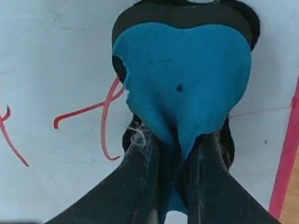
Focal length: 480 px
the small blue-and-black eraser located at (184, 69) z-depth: 0.121 meters
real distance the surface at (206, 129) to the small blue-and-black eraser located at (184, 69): 0.017 meters
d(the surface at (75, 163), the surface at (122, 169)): 0.066 meters
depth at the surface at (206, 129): 0.125 meters
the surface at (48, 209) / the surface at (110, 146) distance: 0.047 meters
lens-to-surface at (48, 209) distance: 0.192 meters
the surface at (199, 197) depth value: 0.090 meters
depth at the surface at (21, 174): 0.179 meters
